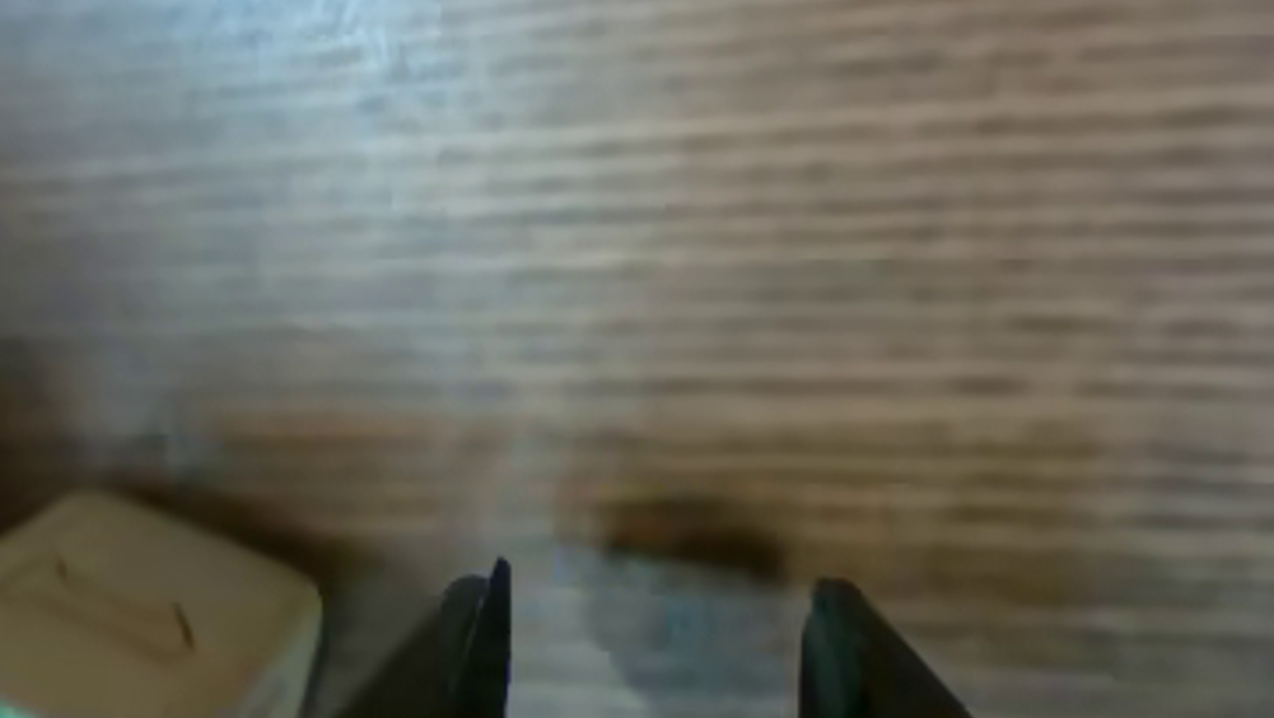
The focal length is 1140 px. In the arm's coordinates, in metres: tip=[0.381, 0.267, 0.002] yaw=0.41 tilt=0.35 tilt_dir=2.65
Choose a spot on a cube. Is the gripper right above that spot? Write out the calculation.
Cube: at (71, 688)
Where the gripper would land: (682, 565)
Gap right in the image ≈ -0.046 m
Gap up in the image ≈ -0.005 m
Image right, in the arm's axes = (cos(yaw), sin(yaw)) = (cos(0.41), sin(0.41)) = (0.917, 0.399)
Image up, in the arm's axes = (-sin(yaw), cos(yaw)) = (-0.399, 0.917)
Move = gap right × image right + gap up × image up = -0.046 × (0.917, 0.399) + (-0.005) × (-0.399, 0.917) = (-0.040, -0.023) m
Goal = tip + move = (0.381, 0.267) + (-0.040, -0.023) = (0.341, 0.244) m
Length of the move = √((-0.040)² + (-0.023)²) = 0.046 m
Lined up (within 0.02 m)? 0.046 ≥ 0.02, so no
